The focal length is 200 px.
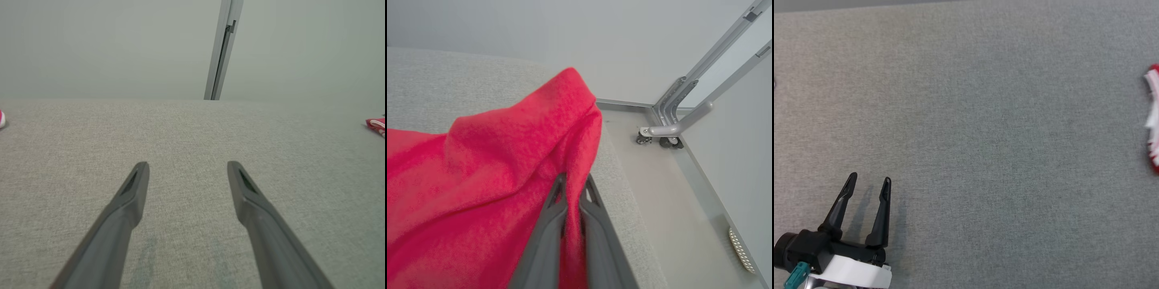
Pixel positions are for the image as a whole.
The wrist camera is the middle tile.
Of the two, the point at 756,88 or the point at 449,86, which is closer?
the point at 449,86

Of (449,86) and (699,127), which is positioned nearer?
(449,86)

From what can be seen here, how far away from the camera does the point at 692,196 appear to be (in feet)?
2.463

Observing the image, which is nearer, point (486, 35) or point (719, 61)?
point (486, 35)

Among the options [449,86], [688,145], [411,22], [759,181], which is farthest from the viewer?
[688,145]

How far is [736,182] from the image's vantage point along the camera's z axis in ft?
2.125

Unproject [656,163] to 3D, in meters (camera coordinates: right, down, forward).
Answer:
(0.307, 0.076, 0.798)

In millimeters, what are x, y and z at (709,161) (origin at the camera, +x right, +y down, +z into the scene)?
(475, 64, 736)

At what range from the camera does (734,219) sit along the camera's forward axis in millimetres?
640

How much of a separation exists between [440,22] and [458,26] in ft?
0.123

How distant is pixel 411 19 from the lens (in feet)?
1.434

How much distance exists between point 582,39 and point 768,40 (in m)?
0.561

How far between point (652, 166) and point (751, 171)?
0.296 meters

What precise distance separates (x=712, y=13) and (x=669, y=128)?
40.1cm

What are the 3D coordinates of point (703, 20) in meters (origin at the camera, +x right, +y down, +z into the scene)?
(0.376, -0.377, 0.631)

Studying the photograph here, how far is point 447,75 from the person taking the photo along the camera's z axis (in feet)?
0.813

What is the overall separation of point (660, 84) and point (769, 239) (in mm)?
622

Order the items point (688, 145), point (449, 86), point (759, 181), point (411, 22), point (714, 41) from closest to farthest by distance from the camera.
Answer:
point (449, 86) < point (411, 22) < point (759, 181) < point (714, 41) < point (688, 145)

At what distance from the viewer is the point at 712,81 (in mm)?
803

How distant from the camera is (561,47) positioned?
1.952 feet

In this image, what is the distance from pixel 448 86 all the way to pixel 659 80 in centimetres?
75.5

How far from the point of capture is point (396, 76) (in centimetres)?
22.0

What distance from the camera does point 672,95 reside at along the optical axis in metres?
0.866
